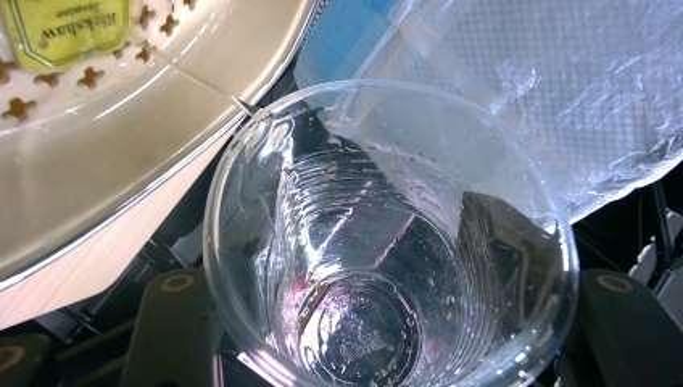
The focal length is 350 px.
Input: Could you estimate how far point (561, 126) is from the camera? Use a full sentence.
Output: The estimated depth of point (561, 126) from the camera is 0.142 metres.
Input: Could you estimate how far point (566, 100) is from the camera? Use a full sentence.
Output: The estimated depth of point (566, 100) from the camera is 0.137 metres.
Input: Could you estimate how far point (466, 73) is from the camera? Use a full sentence.
Output: The estimated depth of point (466, 73) from the camera is 0.150 metres.
Input: Could you estimate how far point (427, 36) is from the camera? Use a full sentence.
Output: The estimated depth of point (427, 36) from the camera is 0.149 metres.
Input: Could you estimate how far point (569, 78) is from the camera? Use a full sentence.
Output: The estimated depth of point (569, 78) from the camera is 0.134 metres.
Input: Could you estimate how far point (649, 47) is from the camera? Use a full sentence.
Output: The estimated depth of point (649, 47) from the camera is 0.121 metres.
Input: Would point (545, 107) be more than 0.21 metres from the camera in this shot? (yes/no)
Output: no
Input: how far is it point (561, 126) to point (649, 47)
Use a full sentence.
Output: distance from point (561, 126) to point (649, 47) is roughly 0.036 metres
